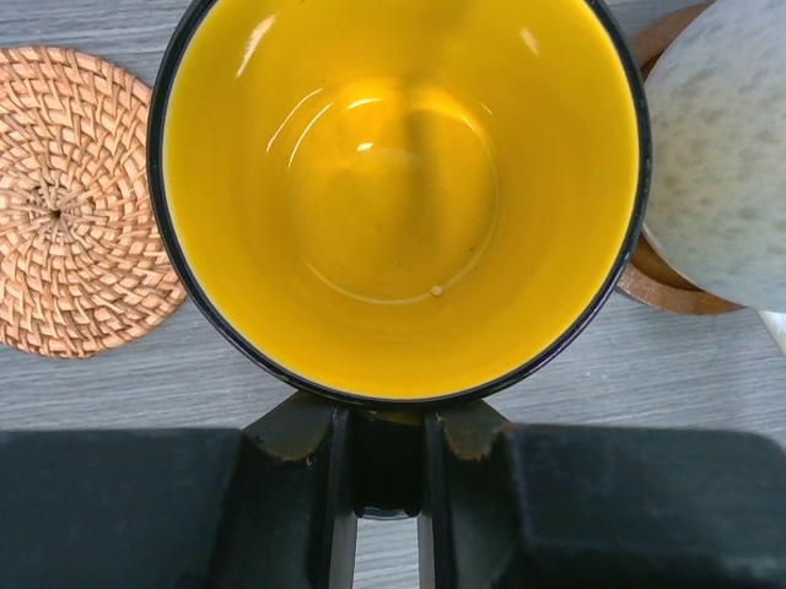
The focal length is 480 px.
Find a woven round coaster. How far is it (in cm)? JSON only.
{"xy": [73, 203], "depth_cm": 16.6}
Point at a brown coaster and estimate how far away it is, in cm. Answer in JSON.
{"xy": [663, 288], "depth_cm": 17.5}
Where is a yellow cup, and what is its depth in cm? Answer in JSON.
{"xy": [399, 184], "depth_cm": 14.7}
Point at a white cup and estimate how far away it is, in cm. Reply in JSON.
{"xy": [725, 149], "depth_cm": 10.9}
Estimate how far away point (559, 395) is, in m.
0.191
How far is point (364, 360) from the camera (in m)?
0.105
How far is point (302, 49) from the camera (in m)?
0.100
